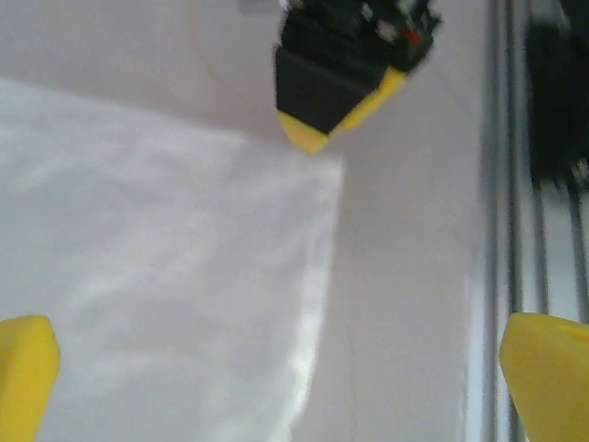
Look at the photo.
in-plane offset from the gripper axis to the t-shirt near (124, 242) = left 0.12 metres, then down 0.13 metres
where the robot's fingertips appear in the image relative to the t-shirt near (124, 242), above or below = below
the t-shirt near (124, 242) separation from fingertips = 0.29 metres
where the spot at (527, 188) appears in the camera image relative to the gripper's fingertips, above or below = above
